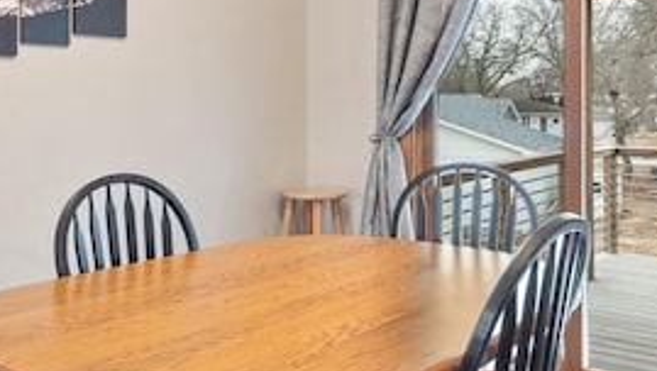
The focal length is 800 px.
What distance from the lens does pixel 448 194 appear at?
3.86 metres

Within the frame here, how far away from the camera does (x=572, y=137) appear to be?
11.1 ft

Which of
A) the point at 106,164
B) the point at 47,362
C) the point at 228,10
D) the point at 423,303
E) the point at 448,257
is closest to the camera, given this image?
the point at 47,362

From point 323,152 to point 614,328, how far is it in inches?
60.4

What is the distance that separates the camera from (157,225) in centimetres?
324

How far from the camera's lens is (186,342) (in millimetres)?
1395

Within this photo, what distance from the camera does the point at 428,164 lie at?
381 centimetres

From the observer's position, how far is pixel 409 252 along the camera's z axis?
221 cm

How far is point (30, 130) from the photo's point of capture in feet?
8.90

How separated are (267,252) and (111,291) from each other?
56cm

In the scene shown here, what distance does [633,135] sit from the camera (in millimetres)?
3339

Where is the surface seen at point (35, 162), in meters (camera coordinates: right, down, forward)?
(-1.04, -0.08, 2.74)

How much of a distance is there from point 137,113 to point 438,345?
2.04m

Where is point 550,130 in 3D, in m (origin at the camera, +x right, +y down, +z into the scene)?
(0.93, -0.24, 3.46)

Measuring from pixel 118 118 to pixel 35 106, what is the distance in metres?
0.39

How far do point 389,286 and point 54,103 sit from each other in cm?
157

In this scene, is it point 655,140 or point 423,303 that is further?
point 655,140

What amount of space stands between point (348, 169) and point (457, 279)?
2.09 metres

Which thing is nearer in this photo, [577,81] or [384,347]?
[384,347]

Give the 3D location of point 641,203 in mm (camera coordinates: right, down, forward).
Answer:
(1259, 66, 3368)

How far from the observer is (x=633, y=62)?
129 inches

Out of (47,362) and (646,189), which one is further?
(646,189)

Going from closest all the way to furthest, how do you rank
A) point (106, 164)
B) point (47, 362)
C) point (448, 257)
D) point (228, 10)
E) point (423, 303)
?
point (47, 362) → point (423, 303) → point (448, 257) → point (106, 164) → point (228, 10)
